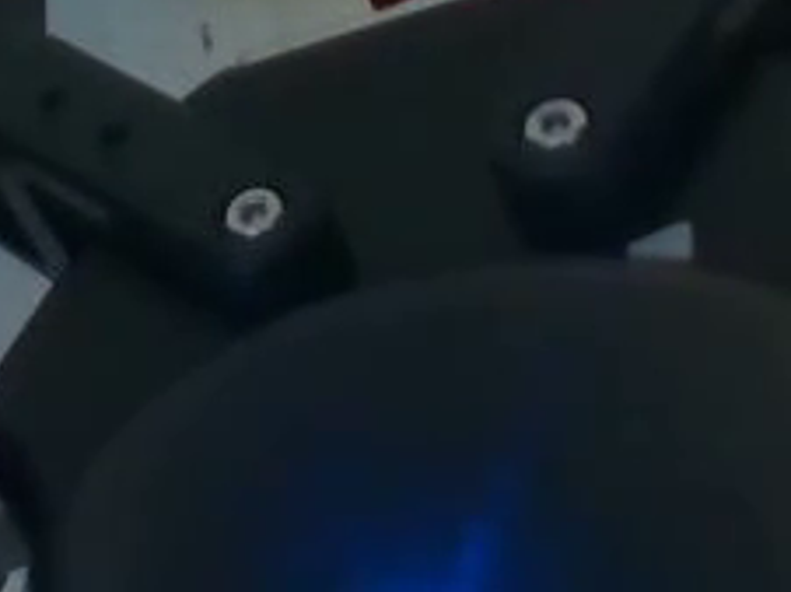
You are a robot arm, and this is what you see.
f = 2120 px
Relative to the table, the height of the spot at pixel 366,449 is 6.2 inches.
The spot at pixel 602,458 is 6.3 inches above the table.
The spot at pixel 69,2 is 0.0 inches above the table.
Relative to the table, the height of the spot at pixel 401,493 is 6.3 inches.
